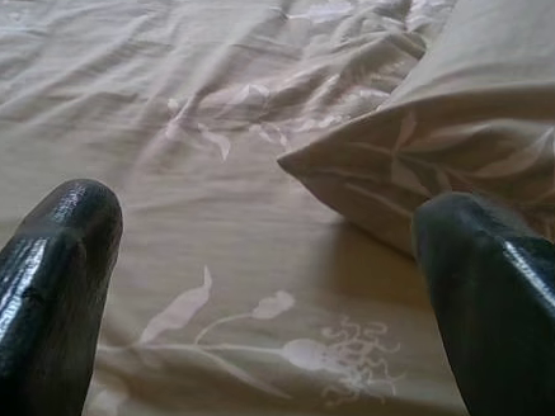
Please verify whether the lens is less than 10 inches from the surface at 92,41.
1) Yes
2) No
2
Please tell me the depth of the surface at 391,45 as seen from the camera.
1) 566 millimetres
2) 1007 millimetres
1
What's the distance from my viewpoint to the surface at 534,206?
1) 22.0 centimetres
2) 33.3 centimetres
2
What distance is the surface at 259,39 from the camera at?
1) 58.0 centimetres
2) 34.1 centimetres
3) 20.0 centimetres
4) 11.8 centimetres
1
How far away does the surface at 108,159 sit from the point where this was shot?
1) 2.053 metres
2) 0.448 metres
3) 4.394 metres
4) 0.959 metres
2
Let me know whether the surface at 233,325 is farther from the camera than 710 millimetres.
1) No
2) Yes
1
